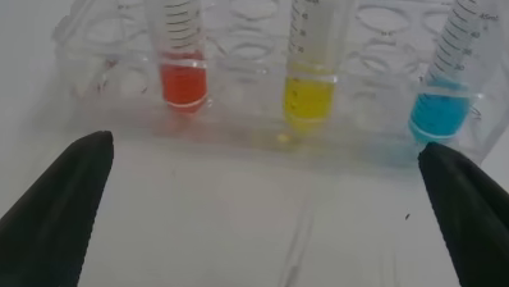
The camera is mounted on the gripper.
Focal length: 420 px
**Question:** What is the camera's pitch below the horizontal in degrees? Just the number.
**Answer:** 48

